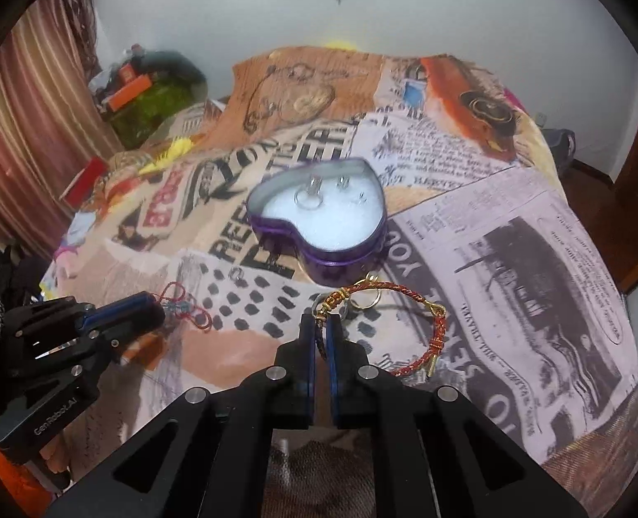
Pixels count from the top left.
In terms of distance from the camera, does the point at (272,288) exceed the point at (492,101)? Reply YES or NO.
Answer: NO.
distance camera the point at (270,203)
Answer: 18.1 cm.
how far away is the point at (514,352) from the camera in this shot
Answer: 11.0 cm.
